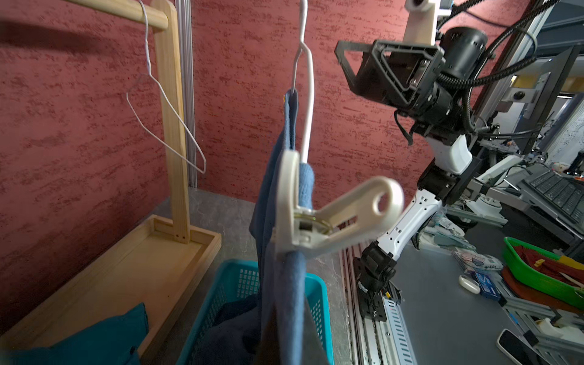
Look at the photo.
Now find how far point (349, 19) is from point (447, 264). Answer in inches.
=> 35.6 inches
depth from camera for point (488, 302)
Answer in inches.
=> 26.9 inches
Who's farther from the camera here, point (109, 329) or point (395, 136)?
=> point (395, 136)
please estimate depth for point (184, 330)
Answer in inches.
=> 18.0 inches
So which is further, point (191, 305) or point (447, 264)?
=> point (447, 264)
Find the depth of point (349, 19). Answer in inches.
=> 24.9 inches
